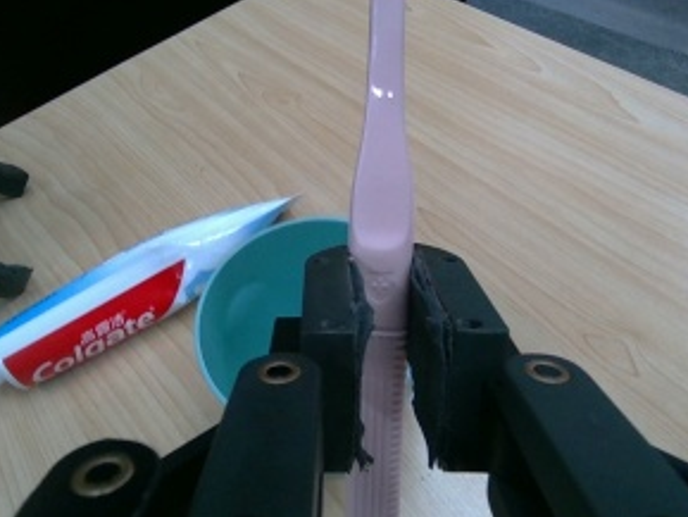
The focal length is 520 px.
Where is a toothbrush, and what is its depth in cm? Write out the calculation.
Location: (382, 182)
Edge pixels: (353, 259), (410, 259)
Size in the image = 410 - 353 = 57 px
Actual size: about 1.0 cm
Distance = focal length * actual size / size in the image = 520 * 1.0 / 57 = 9.1 cm
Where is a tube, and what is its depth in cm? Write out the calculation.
Location: (151, 277)
Edge pixels: (109, 261), (146, 328)
Size in the image = sqrt((146 - 109)^2 + (328 - 261)^2) = 77 px
Actual size: about 4.3 cm
Distance = focal length * actual size / size in the image = 520 * 4.3 / 77 = 29.0 cm
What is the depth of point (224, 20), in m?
0.504
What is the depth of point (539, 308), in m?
0.289
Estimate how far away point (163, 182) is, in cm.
38.2
